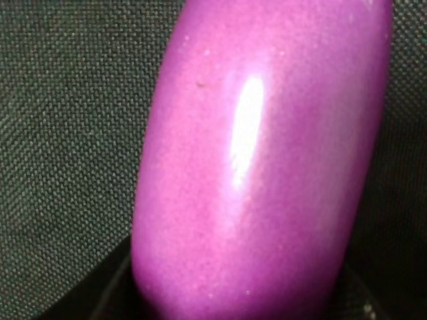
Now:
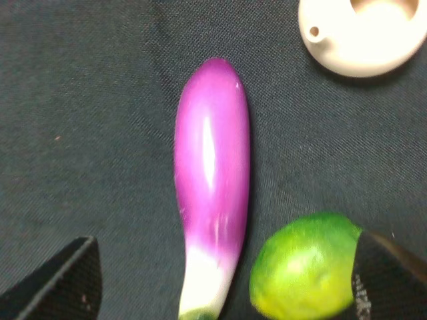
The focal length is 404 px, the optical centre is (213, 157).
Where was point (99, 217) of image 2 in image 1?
[35, 220]
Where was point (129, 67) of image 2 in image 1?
out of view
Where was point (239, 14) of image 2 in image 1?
out of view
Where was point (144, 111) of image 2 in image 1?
[134, 14]
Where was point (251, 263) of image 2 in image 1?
out of view
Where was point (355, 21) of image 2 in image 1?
out of view
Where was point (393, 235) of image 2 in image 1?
out of view
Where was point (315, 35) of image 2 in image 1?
out of view
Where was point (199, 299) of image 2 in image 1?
out of view
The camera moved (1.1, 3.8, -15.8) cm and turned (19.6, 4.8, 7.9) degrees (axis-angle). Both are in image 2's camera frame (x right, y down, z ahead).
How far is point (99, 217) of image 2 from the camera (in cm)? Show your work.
Match in image 1: (35, 220)
Lens distortion: small
Corrected for the turn = (35, 220) rotated by (-19.6, -4.8, -7.9) degrees = (-13, 415)
Parallax in y = 415 − 217 = 198 px
Pixels from centre = 415 − 157 = 258 px
Depth = (focal length × move down − pixels from centre × move ahead) / parallax = (404 × 3.8 − 258 × (-15.8)) / 198 = (1535.2 − (-4076.4)) / 198 = 5611.6 / 198 = 28.3 cm
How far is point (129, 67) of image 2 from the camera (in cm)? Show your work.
Match in image 1: out of view, so can't triangulate
Depth ≈ 29.1 cm
